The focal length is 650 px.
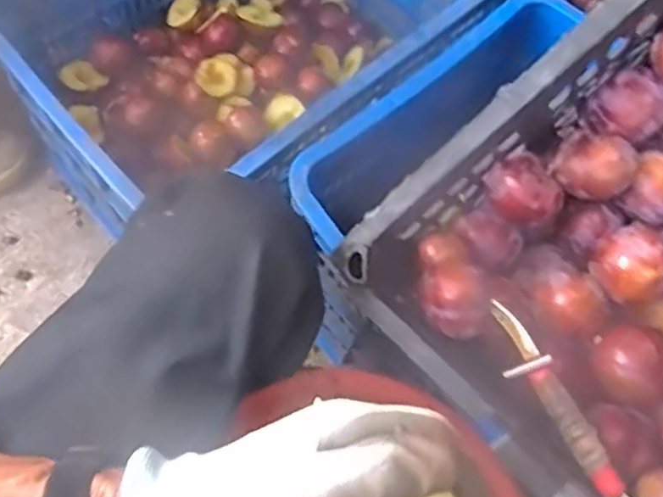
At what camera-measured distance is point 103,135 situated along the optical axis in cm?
75.0

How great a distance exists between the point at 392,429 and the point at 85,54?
71.0cm

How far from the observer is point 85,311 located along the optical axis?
39.3 centimetres

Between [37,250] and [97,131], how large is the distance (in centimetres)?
21.2

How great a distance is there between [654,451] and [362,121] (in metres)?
0.36

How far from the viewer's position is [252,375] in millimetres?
394

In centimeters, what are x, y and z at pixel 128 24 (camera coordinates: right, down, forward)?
(-28.1, -30.8, 84.0)

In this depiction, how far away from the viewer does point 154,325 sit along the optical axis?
38.5 centimetres

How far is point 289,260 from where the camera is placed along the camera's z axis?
1.363 feet

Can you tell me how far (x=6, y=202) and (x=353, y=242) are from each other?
616mm

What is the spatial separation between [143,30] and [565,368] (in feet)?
2.17

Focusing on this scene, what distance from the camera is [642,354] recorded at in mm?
545

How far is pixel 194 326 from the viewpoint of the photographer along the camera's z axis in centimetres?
38.6

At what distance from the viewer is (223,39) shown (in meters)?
0.82

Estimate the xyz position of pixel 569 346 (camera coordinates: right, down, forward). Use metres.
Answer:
(0.185, 0.076, 0.563)

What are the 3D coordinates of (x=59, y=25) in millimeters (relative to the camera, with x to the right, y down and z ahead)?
(-341, -279, 753)

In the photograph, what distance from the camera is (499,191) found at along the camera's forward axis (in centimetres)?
55.7

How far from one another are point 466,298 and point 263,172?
0.701 feet
